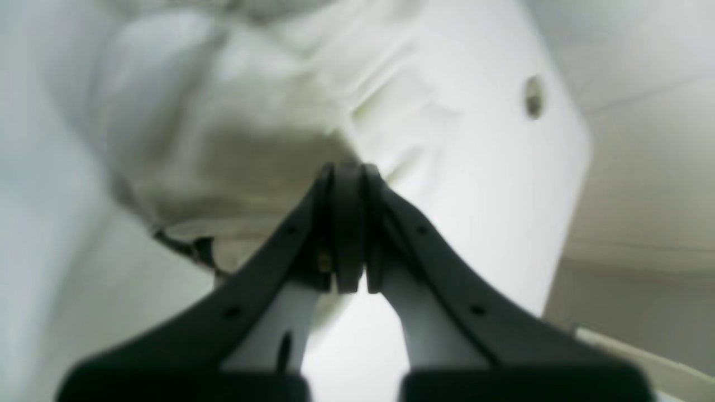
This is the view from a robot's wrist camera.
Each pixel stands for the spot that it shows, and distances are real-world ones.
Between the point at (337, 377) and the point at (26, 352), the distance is 24 cm.
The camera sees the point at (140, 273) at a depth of 22 cm.
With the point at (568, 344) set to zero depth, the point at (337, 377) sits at 26 cm.
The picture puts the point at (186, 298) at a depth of 24 cm.
